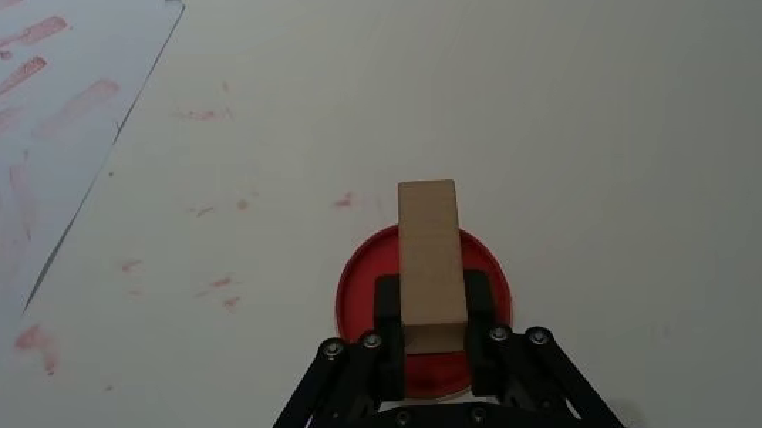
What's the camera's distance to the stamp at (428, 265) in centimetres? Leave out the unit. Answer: 16.2
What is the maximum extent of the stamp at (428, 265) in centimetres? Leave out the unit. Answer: 5.0
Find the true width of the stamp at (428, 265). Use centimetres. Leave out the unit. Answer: 1.8
